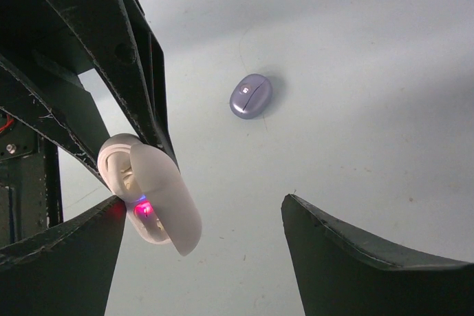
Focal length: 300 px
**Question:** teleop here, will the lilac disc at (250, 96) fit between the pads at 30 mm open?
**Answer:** nope

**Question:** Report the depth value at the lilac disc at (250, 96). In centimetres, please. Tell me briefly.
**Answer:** The z-distance from the camera to the lilac disc at (250, 96) is 38.8 cm.

